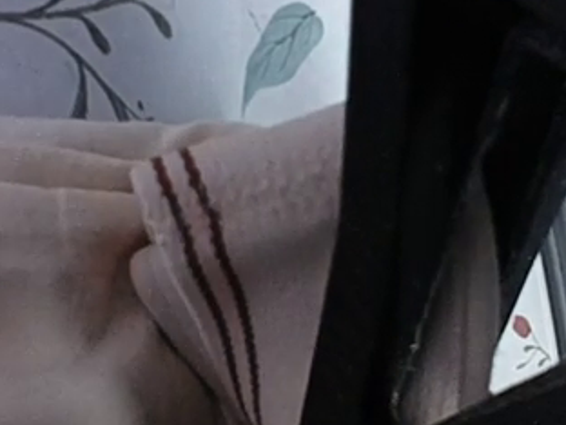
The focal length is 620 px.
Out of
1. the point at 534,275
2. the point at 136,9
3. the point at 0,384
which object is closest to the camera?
the point at 0,384

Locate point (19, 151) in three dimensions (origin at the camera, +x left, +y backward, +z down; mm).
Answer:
(41, -91, -9)

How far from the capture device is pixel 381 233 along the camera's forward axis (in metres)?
0.061

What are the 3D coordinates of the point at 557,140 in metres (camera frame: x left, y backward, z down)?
(-0.034, -0.072, -0.009)

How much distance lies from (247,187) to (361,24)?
1.14 inches

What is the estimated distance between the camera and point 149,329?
0.315 ft

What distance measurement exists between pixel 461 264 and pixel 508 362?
0.317 ft

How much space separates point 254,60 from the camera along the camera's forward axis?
118 mm

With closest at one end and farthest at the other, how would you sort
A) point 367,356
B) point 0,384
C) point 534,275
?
point 367,356 → point 0,384 → point 534,275

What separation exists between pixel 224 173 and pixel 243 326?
0.80 inches

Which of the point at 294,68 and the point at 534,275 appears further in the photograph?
the point at 534,275

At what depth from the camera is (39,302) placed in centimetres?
9.0

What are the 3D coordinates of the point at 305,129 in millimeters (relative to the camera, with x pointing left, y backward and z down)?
(-3, -74, -10)

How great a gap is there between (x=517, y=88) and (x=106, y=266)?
0.066 m

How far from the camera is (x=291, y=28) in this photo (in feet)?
0.408

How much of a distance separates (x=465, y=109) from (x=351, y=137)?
1.2cm

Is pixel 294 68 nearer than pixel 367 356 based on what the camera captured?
No

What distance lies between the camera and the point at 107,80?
10.0 centimetres

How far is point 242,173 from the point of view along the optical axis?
0.078m

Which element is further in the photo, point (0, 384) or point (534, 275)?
point (534, 275)

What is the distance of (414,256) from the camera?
62 mm

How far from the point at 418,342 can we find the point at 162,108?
6.2 centimetres

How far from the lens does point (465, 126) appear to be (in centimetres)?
6.0
